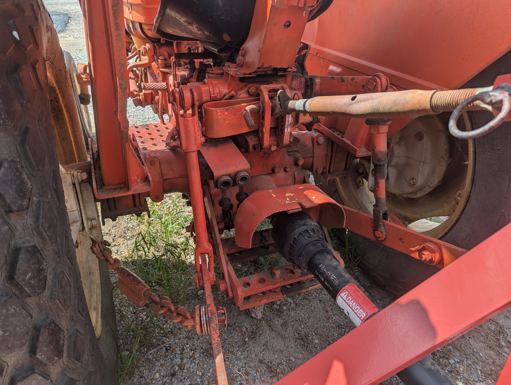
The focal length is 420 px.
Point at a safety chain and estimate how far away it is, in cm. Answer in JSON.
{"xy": [140, 288], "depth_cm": 106.5}
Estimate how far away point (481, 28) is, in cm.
103.9
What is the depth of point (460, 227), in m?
1.207
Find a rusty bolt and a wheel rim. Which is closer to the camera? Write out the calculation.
Rusty bolt: pixel (429, 253), depth ≈ 106.2 cm
Wheel rim: pixel (433, 195), depth ≈ 140.4 cm
Compare the depths: 106.2 < 140.4
Closer to the camera: rusty bolt
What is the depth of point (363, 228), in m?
1.201
